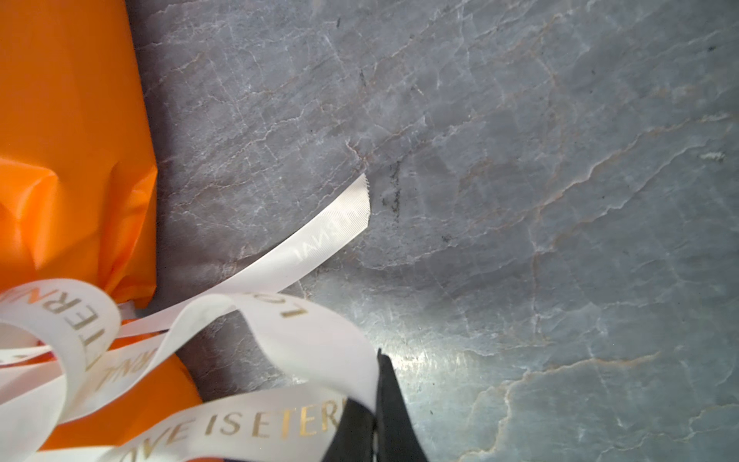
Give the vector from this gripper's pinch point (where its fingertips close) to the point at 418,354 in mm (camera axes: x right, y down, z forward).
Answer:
(28, 24, 63)

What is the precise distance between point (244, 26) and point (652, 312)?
294 mm

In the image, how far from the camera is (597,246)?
0.143 m

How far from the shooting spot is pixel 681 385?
0.136 m

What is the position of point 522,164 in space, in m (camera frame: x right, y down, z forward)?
(0.085, -0.031, 0.149)

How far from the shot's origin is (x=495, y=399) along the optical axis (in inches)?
5.92

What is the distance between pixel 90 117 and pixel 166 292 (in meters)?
0.110

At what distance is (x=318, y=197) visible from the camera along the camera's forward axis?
0.168 meters

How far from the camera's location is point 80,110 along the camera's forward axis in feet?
0.449

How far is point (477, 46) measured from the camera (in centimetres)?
15.3

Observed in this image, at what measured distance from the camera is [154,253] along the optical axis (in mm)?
176

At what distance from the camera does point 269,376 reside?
173 millimetres

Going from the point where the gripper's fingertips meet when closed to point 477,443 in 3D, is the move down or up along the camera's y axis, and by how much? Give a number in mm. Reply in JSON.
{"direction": "down", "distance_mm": 71}

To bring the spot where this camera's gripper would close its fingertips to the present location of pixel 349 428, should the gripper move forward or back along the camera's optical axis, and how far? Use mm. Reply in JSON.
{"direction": "back", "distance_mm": 32}

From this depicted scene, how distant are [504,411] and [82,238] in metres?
0.246

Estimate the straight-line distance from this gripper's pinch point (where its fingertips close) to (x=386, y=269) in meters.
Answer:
0.071

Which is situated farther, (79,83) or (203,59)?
(203,59)

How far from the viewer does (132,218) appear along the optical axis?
0.519 feet

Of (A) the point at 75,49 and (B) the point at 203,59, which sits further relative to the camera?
(B) the point at 203,59

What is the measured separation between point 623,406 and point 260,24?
1.003ft

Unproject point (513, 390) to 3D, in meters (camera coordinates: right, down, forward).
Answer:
(0.080, 0.090, 0.149)

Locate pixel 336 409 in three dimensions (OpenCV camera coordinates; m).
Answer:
(-0.016, 0.074, 0.109)

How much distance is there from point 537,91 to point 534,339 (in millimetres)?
132

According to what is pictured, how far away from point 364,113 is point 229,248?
0.405 feet
